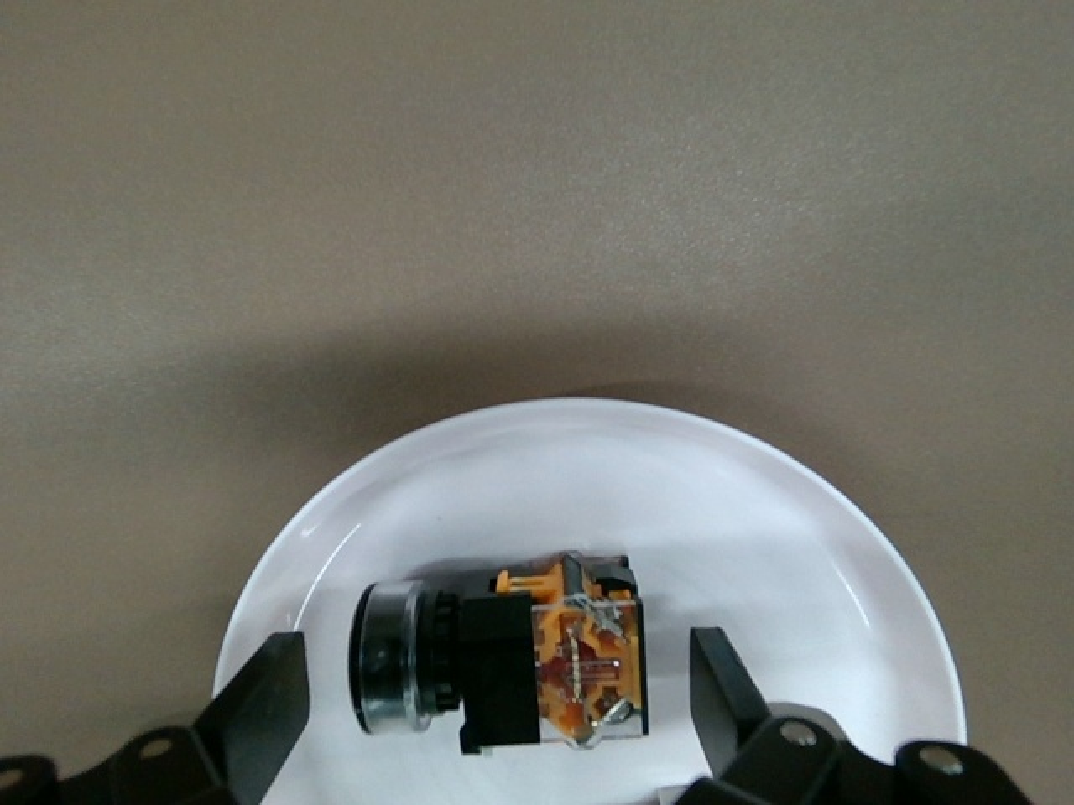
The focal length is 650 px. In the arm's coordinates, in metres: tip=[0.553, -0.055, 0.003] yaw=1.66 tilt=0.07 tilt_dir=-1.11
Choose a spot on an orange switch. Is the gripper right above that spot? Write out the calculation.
Orange switch: at (504, 656)
Going straight down, the gripper lands at: (497, 641)
Error right in the picture ≈ 0.003 m
Error up in the picture ≈ 0.005 m (as if seen from straight overhead; perspective puts the point's pixel below the landing spot)
Picture right, in the arm's axes = (cos(yaw), sin(yaw)) = (cos(1.66), sin(1.66)) = (-0.089, 0.996)
Picture up, in the arm's axes = (-sin(yaw), cos(yaw)) = (-0.996, -0.089)
Move = error right × picture right + error up × picture up = 0.003 × (-0.089, 0.996) + 0.005 × (-0.996, -0.089) = (-0.005, 0.003) m
Target = tip + move = (0.553, -0.055) + (-0.005, 0.003) = (0.548, -0.052) m
Distance to move = √((-0.005)² + 0.003²) = 0.006 m
Lined up (within 0.02 m)? 0.006 < 0.02, so yes
